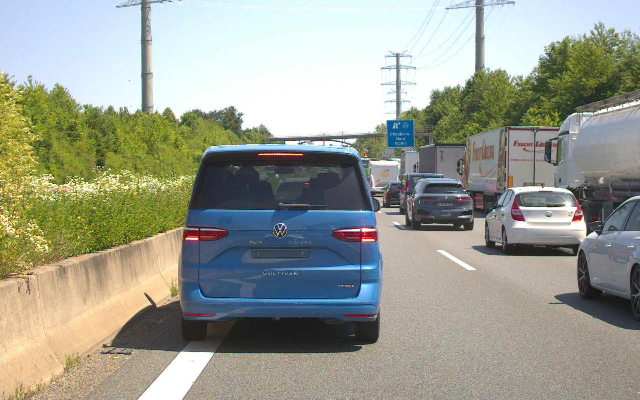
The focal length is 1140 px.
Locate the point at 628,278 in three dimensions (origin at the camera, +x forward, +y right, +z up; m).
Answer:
(13.43, 3.65, -0.96)

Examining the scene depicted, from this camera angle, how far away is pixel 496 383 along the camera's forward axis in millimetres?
8780

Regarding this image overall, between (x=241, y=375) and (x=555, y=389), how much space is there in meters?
2.44

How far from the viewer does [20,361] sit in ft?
26.2

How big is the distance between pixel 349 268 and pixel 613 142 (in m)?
20.8

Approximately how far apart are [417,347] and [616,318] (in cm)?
366

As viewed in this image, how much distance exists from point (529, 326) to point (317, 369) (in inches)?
147

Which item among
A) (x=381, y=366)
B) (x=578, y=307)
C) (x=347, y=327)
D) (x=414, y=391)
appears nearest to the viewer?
(x=414, y=391)

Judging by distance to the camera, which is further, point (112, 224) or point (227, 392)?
point (112, 224)

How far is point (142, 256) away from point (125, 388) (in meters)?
4.80

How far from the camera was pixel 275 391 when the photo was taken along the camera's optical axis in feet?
27.5

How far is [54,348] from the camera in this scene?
8808 mm

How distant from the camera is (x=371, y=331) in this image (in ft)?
34.4

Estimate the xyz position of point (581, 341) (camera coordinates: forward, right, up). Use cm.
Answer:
(1117, 257, -141)

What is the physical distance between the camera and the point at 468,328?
1204cm

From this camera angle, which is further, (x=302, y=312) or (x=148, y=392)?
(x=302, y=312)

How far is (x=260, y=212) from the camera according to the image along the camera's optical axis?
1010 cm

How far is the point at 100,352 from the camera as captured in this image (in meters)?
9.96

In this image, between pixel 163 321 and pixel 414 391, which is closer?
pixel 414 391

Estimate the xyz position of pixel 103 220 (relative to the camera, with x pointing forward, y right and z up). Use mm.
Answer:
(11493, -2157, -243)

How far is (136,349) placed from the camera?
406 inches

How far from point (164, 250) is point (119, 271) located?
9.73 ft

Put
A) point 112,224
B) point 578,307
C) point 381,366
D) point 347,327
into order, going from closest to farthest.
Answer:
point 381,366 → point 347,327 → point 112,224 → point 578,307
